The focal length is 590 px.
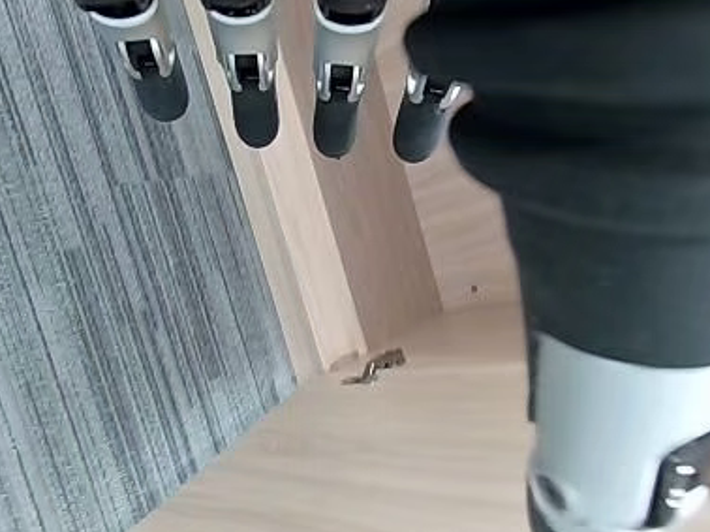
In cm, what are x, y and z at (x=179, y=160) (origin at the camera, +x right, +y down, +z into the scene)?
(-23.5, -14.1, 77.3)

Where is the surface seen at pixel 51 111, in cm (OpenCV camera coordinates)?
(-34.5, -17.6, 64.8)

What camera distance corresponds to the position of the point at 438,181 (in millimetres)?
1029

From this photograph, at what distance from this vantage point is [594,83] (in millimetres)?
53

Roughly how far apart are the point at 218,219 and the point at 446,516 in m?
0.508

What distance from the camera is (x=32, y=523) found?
557 millimetres

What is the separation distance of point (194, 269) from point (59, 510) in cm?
32.2

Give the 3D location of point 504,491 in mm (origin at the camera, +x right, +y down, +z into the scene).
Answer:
(111, 169, 452)

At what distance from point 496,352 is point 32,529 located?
528 mm

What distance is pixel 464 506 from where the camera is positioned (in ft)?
1.472

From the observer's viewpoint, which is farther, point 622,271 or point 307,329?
point 307,329

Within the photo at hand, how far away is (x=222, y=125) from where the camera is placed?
0.832 m

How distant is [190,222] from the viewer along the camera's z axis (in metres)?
0.769

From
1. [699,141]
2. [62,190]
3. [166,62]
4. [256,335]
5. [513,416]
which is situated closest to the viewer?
[699,141]

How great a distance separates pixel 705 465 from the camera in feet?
0.233

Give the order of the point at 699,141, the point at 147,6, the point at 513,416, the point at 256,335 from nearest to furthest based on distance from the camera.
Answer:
the point at 699,141 → the point at 147,6 → the point at 513,416 → the point at 256,335

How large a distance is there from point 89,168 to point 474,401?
50.3cm

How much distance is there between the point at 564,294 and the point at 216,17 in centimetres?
11.5

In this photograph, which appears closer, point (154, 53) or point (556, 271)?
point (556, 271)

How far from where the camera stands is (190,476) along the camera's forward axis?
69.8 cm

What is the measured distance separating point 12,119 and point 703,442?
0.706 m

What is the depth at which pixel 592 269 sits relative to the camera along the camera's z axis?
0.199 ft

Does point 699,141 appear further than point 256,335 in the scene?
No
